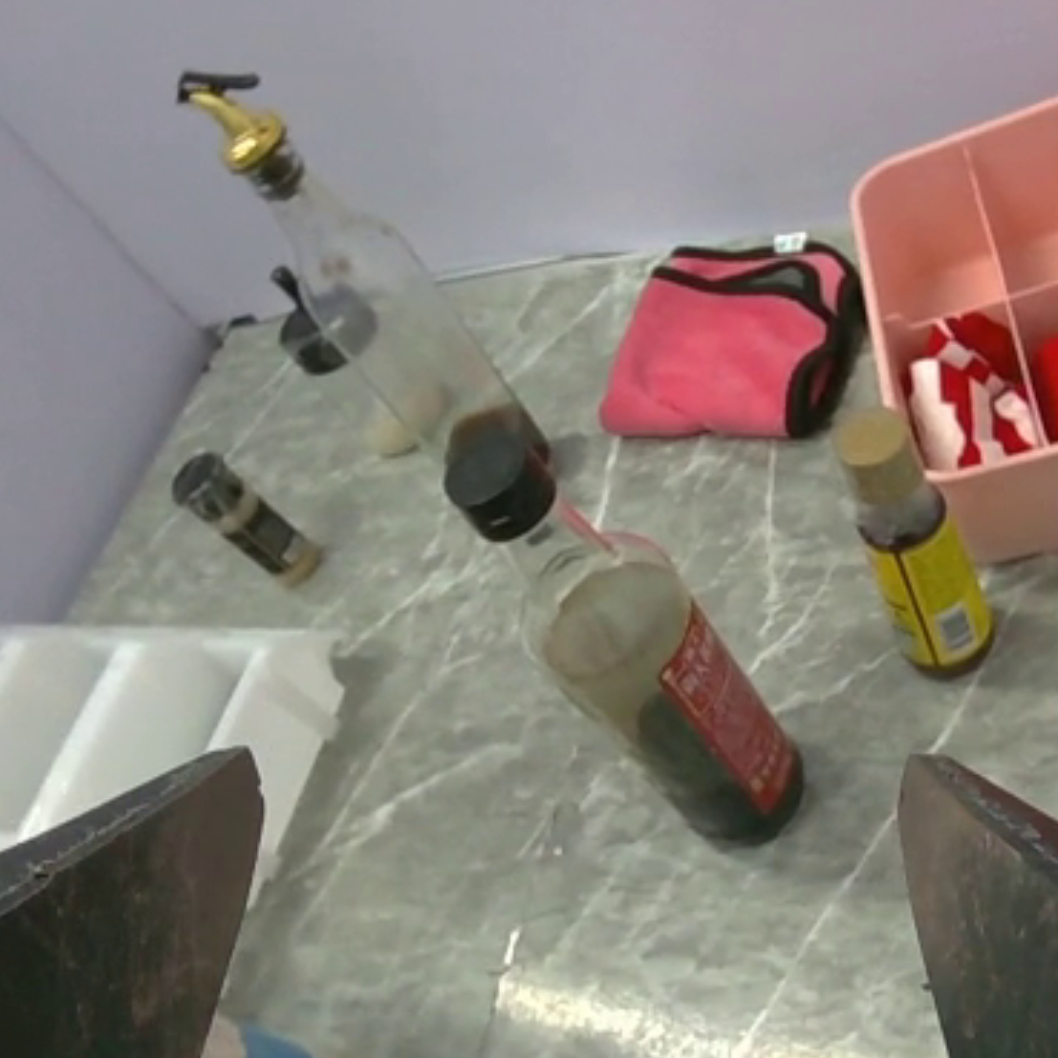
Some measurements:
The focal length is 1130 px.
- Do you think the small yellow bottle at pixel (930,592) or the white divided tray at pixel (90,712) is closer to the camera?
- Should be the small yellow bottle.
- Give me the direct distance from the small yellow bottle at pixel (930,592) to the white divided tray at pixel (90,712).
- About 19.4 inches, straight-line.
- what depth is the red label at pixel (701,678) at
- Roughly 16.9 inches.
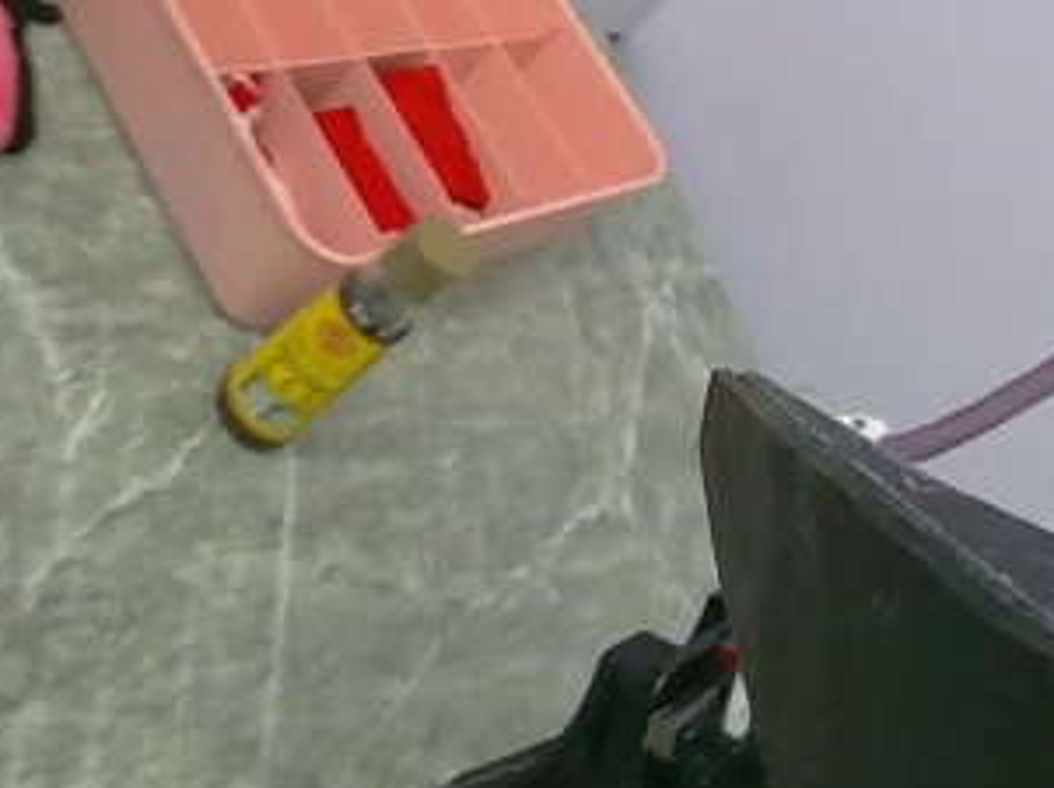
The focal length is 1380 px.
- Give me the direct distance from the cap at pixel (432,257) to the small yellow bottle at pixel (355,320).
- About 1.8 inches, straight-line.
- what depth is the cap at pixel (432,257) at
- Roughly 21.3 inches.
